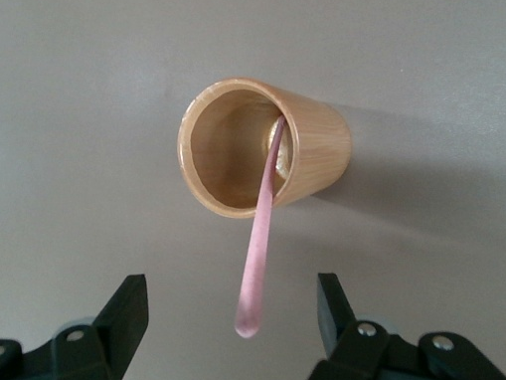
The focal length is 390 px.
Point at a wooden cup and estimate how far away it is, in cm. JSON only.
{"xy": [229, 123], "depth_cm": 28.9}
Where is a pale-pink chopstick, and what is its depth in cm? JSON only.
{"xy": [251, 295], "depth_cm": 15.7}
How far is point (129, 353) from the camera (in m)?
0.134
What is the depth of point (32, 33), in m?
0.506
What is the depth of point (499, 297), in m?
0.274
